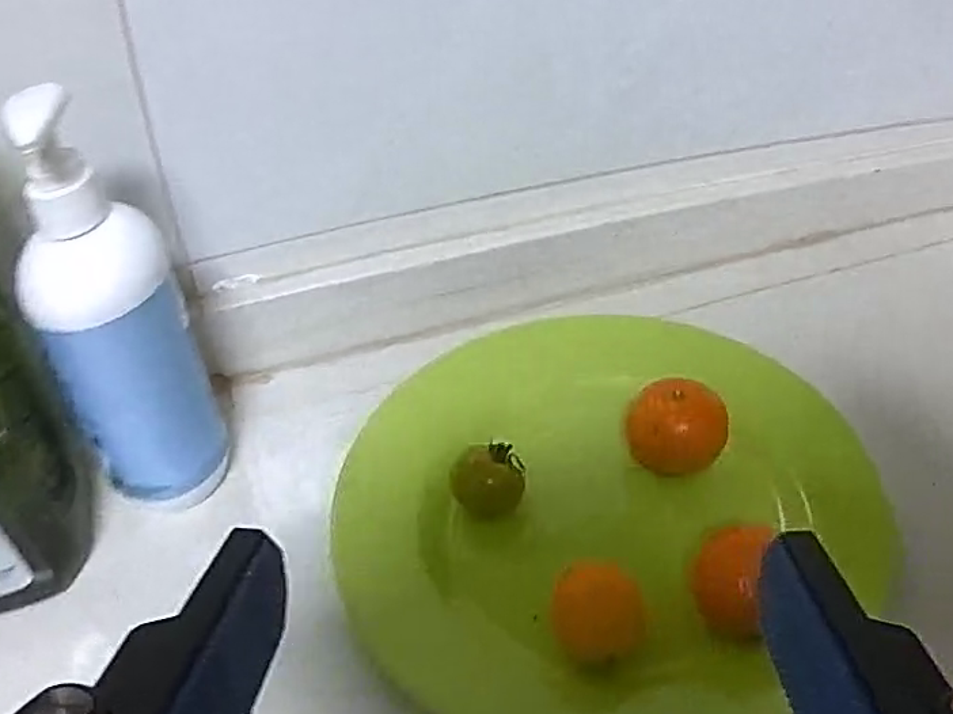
From the viewpoint of this photo, the orange @ [678, 420] is 330 mm away.
The true width of the orange @ [678, 420] is 43 mm.
